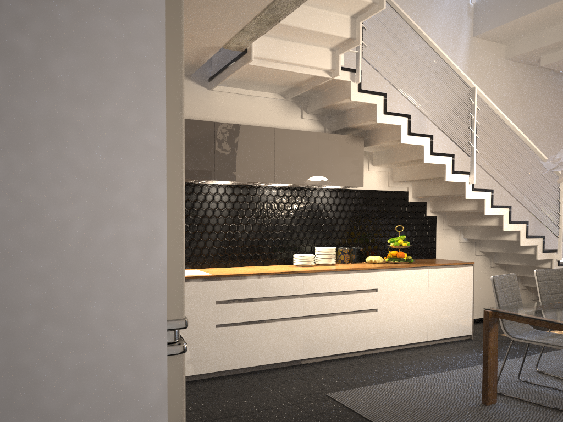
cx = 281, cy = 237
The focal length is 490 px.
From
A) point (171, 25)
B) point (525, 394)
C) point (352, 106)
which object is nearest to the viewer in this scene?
point (171, 25)

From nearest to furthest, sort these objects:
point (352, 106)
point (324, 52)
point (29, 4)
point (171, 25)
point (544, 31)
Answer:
point (29, 4)
point (171, 25)
point (324, 52)
point (352, 106)
point (544, 31)

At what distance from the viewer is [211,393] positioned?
3.81 m

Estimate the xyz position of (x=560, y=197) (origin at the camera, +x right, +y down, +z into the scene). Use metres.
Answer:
(3.29, -0.47, 5.73)

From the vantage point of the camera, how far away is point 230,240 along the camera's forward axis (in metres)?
4.83

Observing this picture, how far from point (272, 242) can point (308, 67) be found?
1767mm

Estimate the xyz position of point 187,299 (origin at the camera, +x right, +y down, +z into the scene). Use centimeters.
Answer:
(-78, 51, 404)

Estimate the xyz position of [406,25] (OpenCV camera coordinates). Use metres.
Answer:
(1.17, -2.00, 4.58)

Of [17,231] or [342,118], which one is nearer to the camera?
[17,231]

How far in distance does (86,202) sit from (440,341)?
546 centimetres

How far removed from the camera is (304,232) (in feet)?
17.1

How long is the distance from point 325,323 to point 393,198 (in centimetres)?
192

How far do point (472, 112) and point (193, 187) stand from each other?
2959 mm

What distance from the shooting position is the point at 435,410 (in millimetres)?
3455

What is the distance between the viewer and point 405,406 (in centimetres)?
353

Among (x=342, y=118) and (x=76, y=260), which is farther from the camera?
(x=342, y=118)

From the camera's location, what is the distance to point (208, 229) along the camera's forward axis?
4.72 metres

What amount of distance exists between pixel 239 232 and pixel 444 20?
3.80 meters

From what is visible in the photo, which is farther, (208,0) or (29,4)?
(208,0)

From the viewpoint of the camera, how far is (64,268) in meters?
0.44

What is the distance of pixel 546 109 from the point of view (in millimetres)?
7018

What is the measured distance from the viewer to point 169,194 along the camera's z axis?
25.2 inches

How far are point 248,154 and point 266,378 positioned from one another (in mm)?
2019
